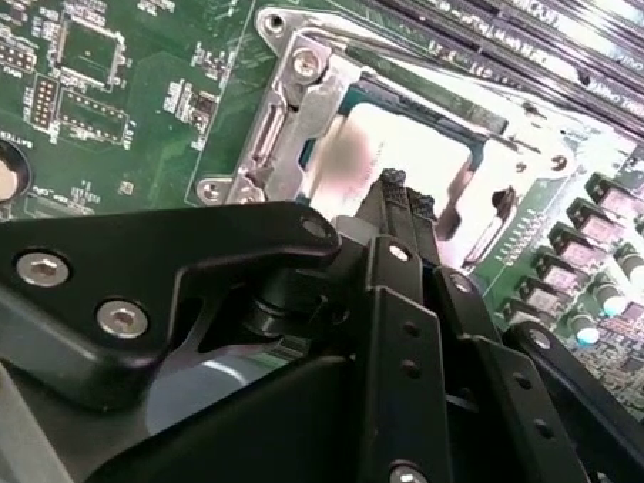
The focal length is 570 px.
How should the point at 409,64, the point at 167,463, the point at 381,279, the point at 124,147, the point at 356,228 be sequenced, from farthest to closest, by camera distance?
1. the point at 124,147
2. the point at 409,64
3. the point at 356,228
4. the point at 381,279
5. the point at 167,463

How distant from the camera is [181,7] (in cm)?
15.7

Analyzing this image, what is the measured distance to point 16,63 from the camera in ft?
0.551

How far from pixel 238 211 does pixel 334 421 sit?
4.5cm

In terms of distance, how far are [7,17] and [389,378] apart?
0.152 m

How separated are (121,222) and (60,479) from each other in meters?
0.038

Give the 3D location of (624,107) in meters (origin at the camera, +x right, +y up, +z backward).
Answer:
(0.088, 0.039, -0.159)

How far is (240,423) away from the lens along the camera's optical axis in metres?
0.070

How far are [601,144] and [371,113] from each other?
0.072 m

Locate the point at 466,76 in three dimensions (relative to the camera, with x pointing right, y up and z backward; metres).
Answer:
(0.041, 0.047, -0.159)

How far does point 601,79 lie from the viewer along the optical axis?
0.155m

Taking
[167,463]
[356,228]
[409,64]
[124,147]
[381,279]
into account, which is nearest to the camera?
[167,463]

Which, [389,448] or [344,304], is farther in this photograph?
[344,304]

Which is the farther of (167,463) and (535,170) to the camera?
(535,170)

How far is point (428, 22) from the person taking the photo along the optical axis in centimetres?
15.1

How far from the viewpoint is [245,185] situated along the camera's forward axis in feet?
0.582

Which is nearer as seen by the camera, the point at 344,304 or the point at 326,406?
the point at 326,406

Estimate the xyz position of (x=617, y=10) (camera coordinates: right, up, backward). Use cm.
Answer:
(7.8, 6.1, -14.6)

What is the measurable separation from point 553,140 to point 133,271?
0.134m

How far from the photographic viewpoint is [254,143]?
16.9 cm

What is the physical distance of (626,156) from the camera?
168 millimetres

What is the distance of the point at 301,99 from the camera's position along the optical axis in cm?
16.3
